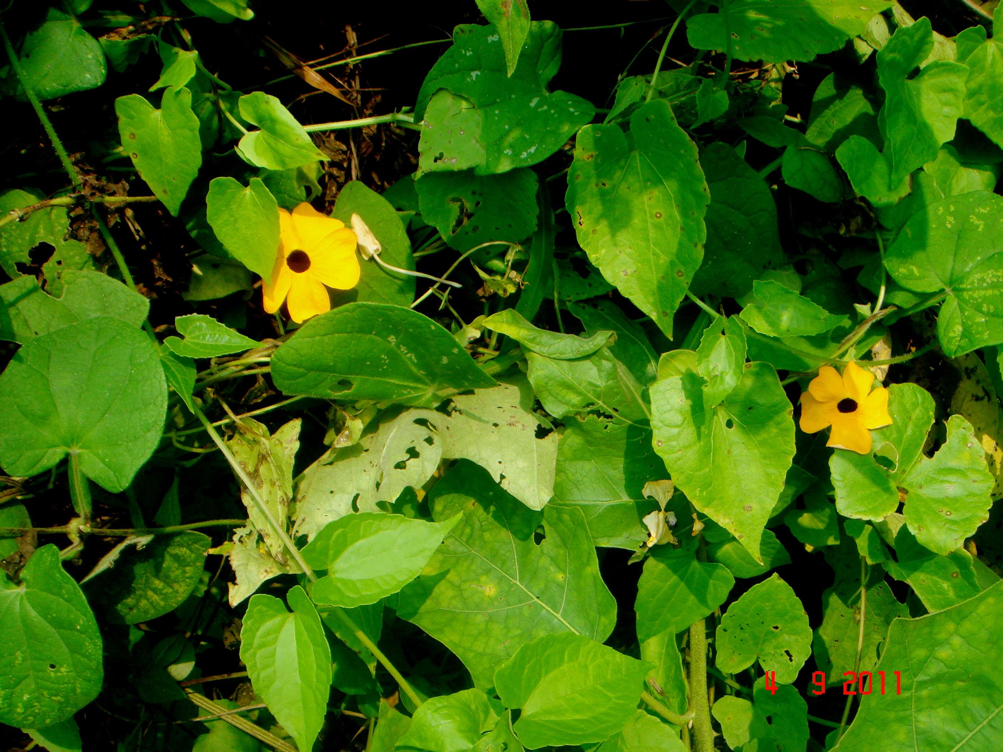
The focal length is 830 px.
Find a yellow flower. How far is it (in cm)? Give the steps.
Location: (310, 263)
Opposite edges: (293, 320), (324, 215)
Apparent size = √((324 - 293)² + (320 - 215)²) = 109 px
Actual size ≈ 3.7 cm
Distance from the camera = focal length × actual size / apparent size = 830 × 3.7 / 109 = 28.2 cm
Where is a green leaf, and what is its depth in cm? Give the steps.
Location: (641, 208)
Opposite edges: (631, 117), (669, 336)
Apparent size = √((669 - 631)² + (336 - 117)²) = 222 px
Actual size ≈ 7.2 cm
Distance from the camera = focal length × actual size / apparent size = 830 × 7.2 / 222 = 26.9 cm
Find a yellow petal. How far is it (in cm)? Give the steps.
Location: (336, 261)
Opposite edges: (336, 289), (337, 230)
Apparent size = √((337 - 336)² + (289 - 230)²) = 59 px
Actual size ≈ 2.0 cm
Distance from the camera = focal length × actual size / apparent size = 830 × 2.0 / 59 = 28.1 cm
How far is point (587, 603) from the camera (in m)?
0.29
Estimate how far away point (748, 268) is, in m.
0.30
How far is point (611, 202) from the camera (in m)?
0.27
